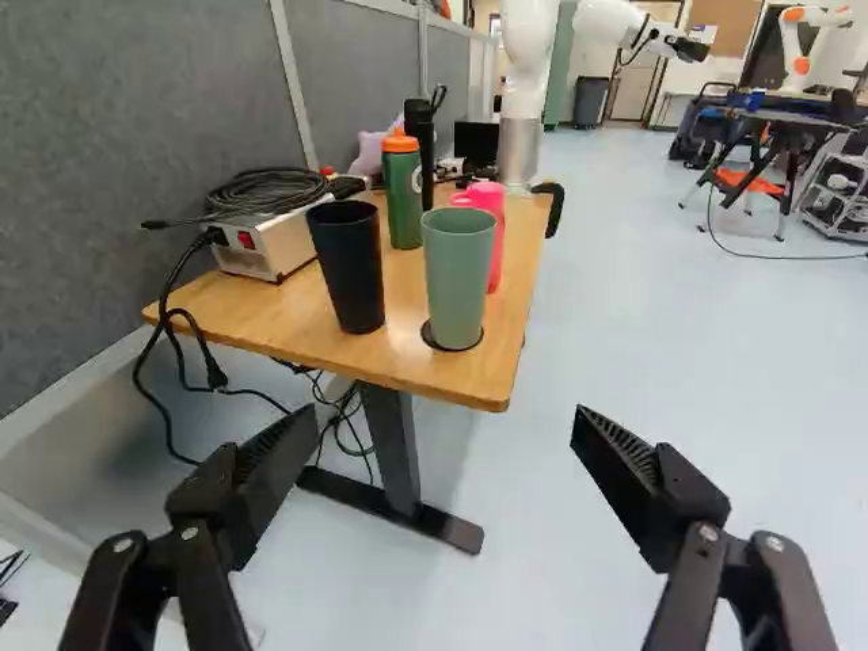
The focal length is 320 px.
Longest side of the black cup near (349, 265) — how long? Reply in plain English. Based on the photo, the length of the black cup near (349, 265) is estimated at 18.3cm.
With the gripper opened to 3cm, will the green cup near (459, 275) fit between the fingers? No.
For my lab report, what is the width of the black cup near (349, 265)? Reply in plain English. Edge to edge, the black cup near (349, 265) spans 7.5cm.
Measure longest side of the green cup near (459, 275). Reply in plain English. Judging from the image, the green cup near (459, 275) is about 18.2cm long.
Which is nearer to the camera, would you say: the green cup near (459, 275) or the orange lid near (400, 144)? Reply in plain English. When the green cup near (459, 275) and the orange lid near (400, 144) are compared by distance to the camera, the closer is the green cup.
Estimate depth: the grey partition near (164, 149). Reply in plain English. The scene depth at the grey partition near (164, 149) is 54.0cm.
